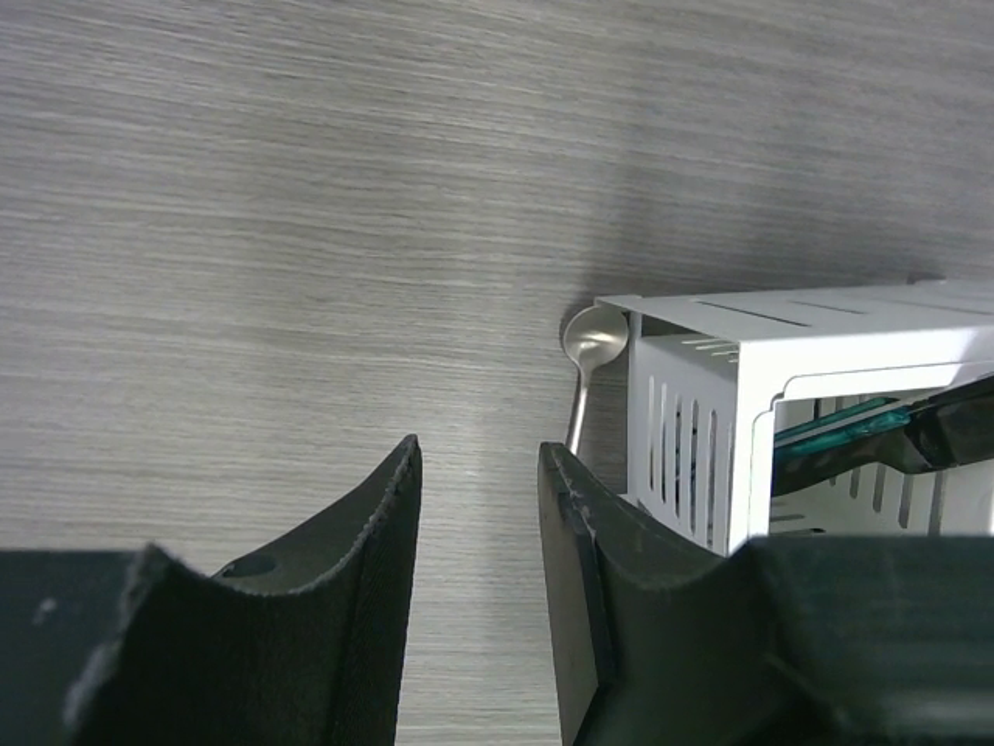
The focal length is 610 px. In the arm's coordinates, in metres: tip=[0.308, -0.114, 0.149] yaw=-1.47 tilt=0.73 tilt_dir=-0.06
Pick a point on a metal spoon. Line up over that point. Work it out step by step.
Metal spoon: pixel (595, 334)
Going straight down, the gripper lands at: (445, 369)
Gap right in the image ≈ 0.067 m
Gap up in the image ≈ 0.015 m
Image right, in the arm's axes = (cos(yaw), sin(yaw)) = (cos(-1.47), sin(-1.47)) = (0.101, -0.995)
Image up, in the arm's axes = (-sin(yaw), cos(yaw)) = (0.995, 0.101)
Move = gap right · image right + gap up · image up = 0.067 · (0.101, -0.995) + 0.015 · (0.995, 0.101) = (0.022, -0.065) m
Target = tip + move = (0.308, -0.114) + (0.022, -0.065) = (0.330, -0.179) m
Length of the move = √(0.022² + (-0.065)²) = 0.069 m
Lined up before moving (within 0.02 m)? 0.069 ≥ 0.02, so no
